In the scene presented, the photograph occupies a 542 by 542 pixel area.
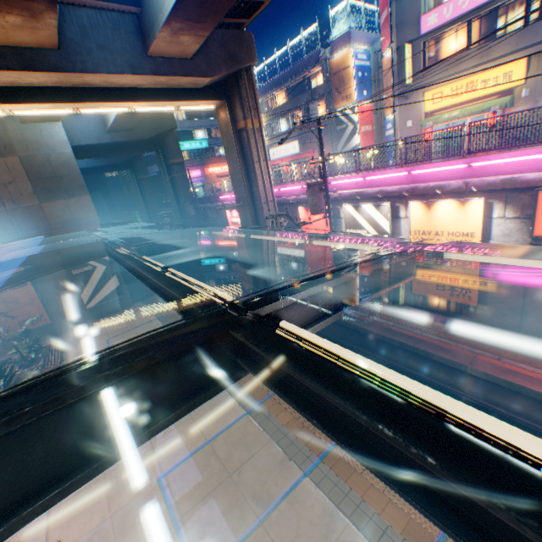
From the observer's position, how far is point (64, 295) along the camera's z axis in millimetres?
19922

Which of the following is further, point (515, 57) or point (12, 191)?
point (12, 191)

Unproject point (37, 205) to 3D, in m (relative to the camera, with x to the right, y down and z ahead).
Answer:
(-15.73, -4.42, 18.27)

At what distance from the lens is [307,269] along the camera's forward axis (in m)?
18.7

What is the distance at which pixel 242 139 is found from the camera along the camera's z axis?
16594mm

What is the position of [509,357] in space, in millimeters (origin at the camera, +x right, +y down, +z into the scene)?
(8763, 3191, 9961)

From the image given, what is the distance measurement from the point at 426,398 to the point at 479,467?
0.34 metres

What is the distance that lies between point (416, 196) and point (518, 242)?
4048 millimetres

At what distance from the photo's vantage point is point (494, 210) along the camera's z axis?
10023 millimetres

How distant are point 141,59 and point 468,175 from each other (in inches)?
575

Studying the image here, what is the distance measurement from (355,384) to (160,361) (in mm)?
1047

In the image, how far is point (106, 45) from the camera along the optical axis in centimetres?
1112

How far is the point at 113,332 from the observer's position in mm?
18406

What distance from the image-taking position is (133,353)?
4.72 ft

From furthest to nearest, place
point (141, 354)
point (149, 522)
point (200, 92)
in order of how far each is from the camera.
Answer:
1. point (200, 92)
2. point (149, 522)
3. point (141, 354)

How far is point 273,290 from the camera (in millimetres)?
2100

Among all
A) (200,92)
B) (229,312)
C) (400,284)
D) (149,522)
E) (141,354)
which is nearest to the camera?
(141,354)

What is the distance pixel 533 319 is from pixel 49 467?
561 inches

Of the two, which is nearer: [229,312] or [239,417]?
[229,312]

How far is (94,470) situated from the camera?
52.2 inches

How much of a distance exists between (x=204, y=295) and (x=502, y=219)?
12.0m

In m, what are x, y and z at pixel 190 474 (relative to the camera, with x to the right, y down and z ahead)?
(-2.40, 6.10, 8.12)

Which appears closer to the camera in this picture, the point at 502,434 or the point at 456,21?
the point at 502,434
